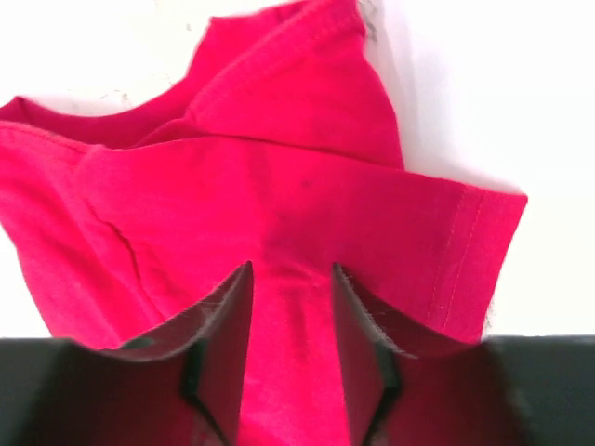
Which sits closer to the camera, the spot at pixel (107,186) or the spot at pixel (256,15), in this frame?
the spot at pixel (256,15)

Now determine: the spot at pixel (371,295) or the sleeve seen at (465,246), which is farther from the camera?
the sleeve seen at (465,246)

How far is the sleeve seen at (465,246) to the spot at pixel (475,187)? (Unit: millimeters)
22 millimeters

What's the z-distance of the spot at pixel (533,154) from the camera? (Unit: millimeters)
120 millimeters

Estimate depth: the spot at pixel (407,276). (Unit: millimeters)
138 millimeters

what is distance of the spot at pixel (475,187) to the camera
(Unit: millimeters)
125 millimeters

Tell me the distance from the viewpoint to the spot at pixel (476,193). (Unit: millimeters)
125 millimeters

